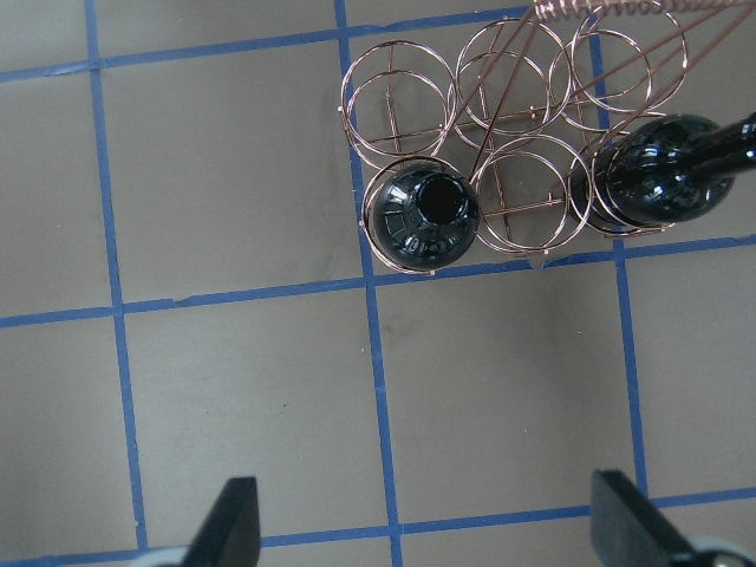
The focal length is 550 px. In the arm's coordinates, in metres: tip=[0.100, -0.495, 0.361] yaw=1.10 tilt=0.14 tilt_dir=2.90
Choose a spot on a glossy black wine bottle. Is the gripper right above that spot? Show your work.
Glossy black wine bottle: at (665, 174)
Where the gripper would land: (407, 362)
Offset right in the image ≈ 0.164 m
Offset up in the image ≈ 0.134 m
Image right, in the arm's axes = (cos(yaw), sin(yaw)) = (cos(1.10), sin(1.10)) = (0.454, 0.891)
Image up, in the arm's axes = (-sin(yaw), cos(yaw)) = (-0.891, 0.454)
Move = offset right × image right + offset up × image up = 0.164 × (0.454, 0.891) + 0.134 × (-0.891, 0.454) = (-0.045, 0.207) m
Goal = tip + move = (0.100, -0.495) + (-0.045, 0.207) = (0.055, -0.288) m
Length of the move = √((-0.045)² + 0.207²) = 0.212 m
Lined up (within 0.02 m)? 0.212 ≥ 0.02, so no
